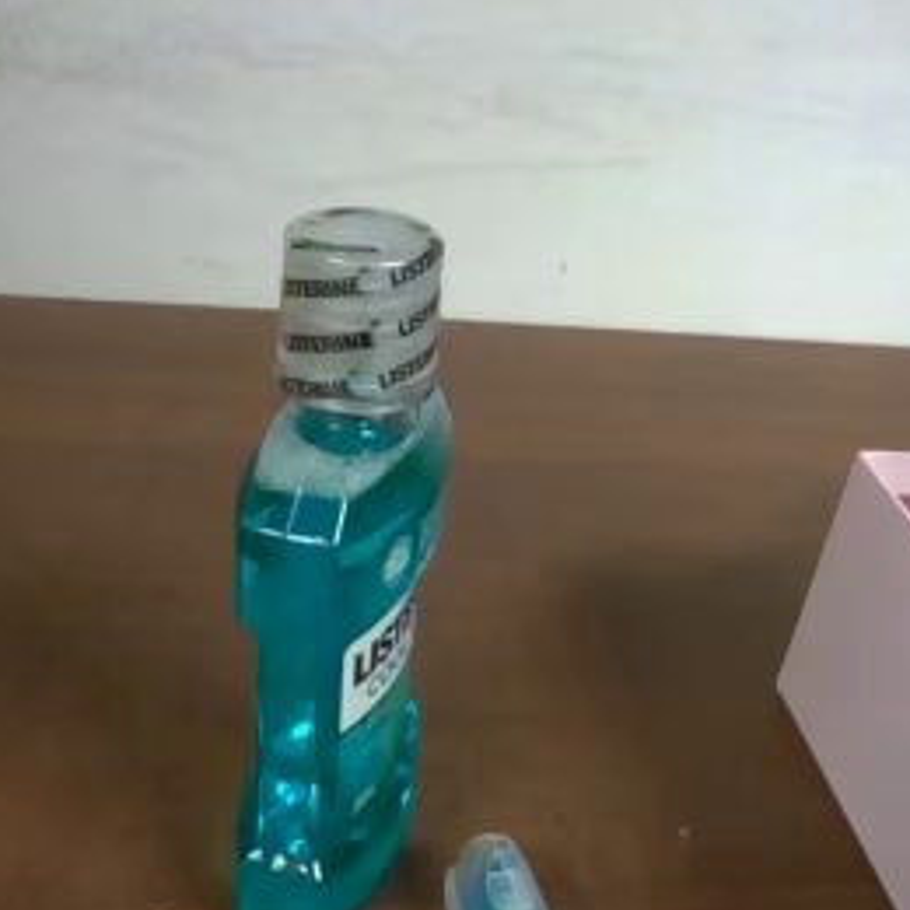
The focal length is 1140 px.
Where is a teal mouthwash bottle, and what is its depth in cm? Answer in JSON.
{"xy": [344, 477], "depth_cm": 22.1}
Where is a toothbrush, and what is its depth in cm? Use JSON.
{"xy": [491, 897], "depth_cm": 27.7}
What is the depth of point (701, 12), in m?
0.557
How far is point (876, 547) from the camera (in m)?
0.326
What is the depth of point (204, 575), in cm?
41.1
